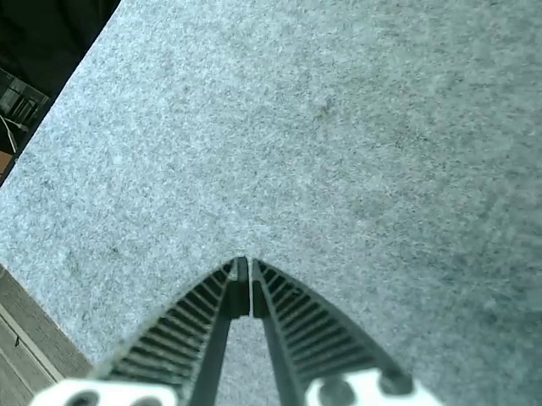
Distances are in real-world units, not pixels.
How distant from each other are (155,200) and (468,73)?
0.241 meters

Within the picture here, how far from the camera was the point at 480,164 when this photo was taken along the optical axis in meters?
0.231

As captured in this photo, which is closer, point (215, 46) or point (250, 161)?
point (250, 161)

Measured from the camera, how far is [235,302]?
0.387 feet

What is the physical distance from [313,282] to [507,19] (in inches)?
8.29

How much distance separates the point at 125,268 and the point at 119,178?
0.252 feet

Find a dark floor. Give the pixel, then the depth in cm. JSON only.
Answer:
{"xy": [34, 51], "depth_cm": 69.0}

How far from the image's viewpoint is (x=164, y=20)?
351 mm

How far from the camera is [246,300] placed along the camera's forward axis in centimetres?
12.1

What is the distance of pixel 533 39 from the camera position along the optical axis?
0.780 ft

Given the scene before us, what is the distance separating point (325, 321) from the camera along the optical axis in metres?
0.096

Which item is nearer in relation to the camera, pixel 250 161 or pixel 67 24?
pixel 250 161

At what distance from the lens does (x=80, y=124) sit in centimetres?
35.5

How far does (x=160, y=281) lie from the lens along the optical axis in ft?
0.942

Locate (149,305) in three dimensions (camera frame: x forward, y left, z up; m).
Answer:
(0.285, 0.089, -0.076)

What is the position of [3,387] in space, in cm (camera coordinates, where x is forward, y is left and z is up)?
(110.4, 77.5, -53.9)

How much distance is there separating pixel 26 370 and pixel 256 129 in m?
1.182

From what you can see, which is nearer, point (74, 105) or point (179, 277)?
point (179, 277)
